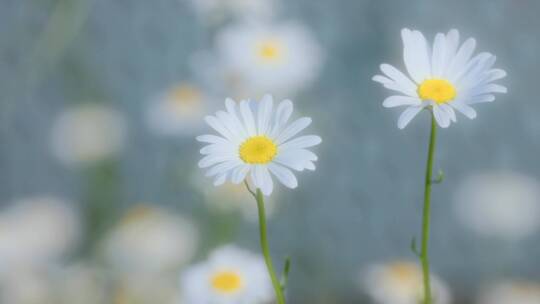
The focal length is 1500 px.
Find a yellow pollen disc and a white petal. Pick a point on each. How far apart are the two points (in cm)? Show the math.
Yellow pollen disc: pixel (258, 150), depth ≈ 53.0 cm
White petal: pixel (416, 55), depth ≈ 55.1 cm
Gap in the image plane ≈ 6.8 cm
Depth gap = 55.1 - 53.0 = 2.1 cm
Straight-line distance = √(gap in the image plane² + depth gap²) = √(6.8² + 2.1²) = 7.1 cm
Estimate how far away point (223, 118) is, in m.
0.533
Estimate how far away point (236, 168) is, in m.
0.524
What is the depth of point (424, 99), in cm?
53.1
